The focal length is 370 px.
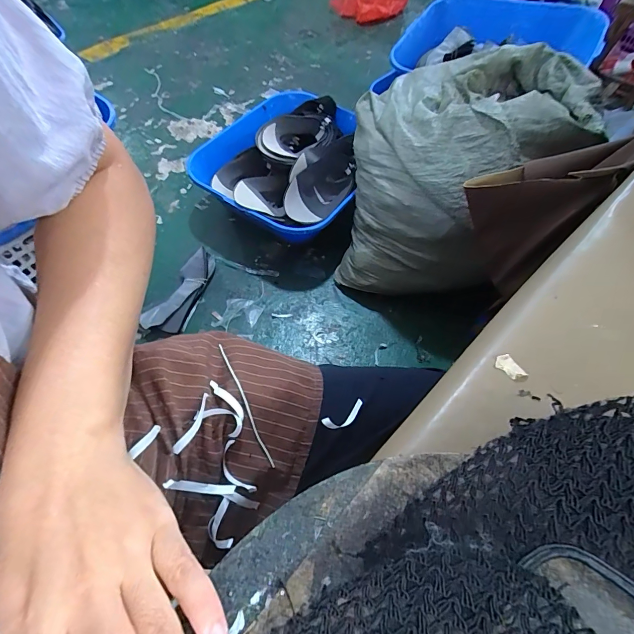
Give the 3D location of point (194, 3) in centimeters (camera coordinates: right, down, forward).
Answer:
(-68.1, -175.0, 209.1)

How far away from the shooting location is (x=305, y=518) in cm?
19.8

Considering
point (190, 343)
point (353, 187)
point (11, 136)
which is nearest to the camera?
point (11, 136)

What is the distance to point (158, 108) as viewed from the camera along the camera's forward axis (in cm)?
155.9

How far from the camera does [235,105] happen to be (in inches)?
61.19

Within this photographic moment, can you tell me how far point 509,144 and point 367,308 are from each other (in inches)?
21.28

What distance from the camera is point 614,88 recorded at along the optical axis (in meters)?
1.131

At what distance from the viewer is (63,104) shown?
0.207 m

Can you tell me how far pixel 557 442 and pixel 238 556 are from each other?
6.81 inches

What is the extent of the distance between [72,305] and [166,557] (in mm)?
152

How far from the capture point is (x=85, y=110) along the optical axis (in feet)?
0.701

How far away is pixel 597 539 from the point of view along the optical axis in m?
0.180

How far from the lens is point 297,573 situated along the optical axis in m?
0.185

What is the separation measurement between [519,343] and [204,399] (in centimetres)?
27.5

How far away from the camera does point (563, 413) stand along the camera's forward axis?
7.54 inches

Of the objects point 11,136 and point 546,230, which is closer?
point 11,136

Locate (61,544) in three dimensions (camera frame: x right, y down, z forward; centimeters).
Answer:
(-11.5, 10.2, 16.8)

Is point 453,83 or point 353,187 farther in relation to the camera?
point 353,187

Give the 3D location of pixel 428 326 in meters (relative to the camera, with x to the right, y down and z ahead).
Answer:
(0.300, 0.026, 1.009)

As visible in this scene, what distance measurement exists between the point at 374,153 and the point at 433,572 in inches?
34.53

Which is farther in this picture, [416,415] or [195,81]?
[195,81]

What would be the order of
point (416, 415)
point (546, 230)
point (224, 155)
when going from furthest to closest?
point (224, 155)
point (546, 230)
point (416, 415)

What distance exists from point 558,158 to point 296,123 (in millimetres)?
899
